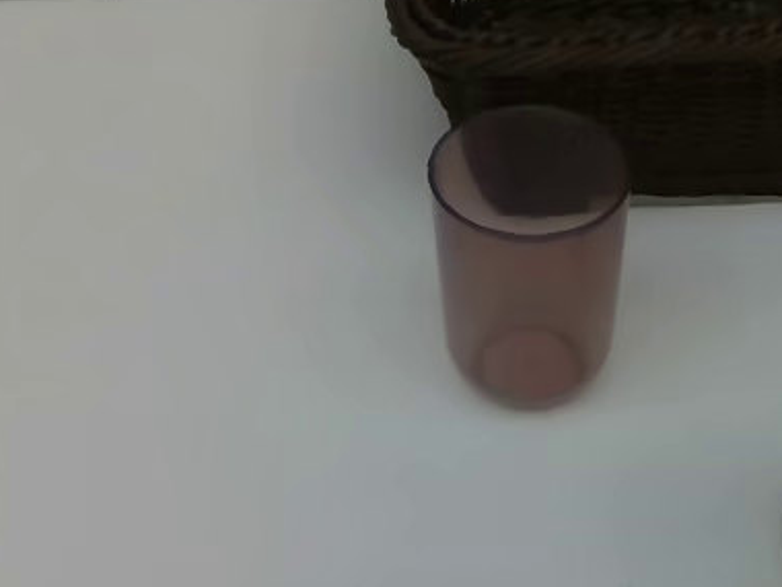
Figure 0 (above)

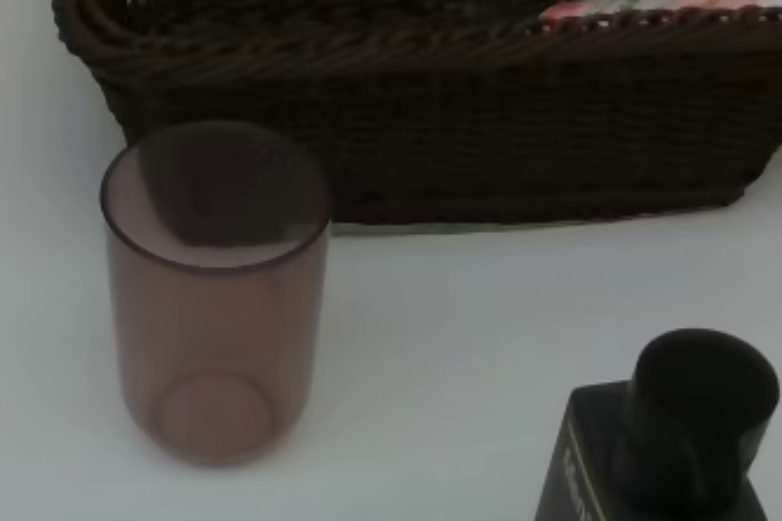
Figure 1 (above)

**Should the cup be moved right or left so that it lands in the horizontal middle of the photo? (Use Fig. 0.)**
left

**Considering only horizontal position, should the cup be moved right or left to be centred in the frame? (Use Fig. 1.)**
right

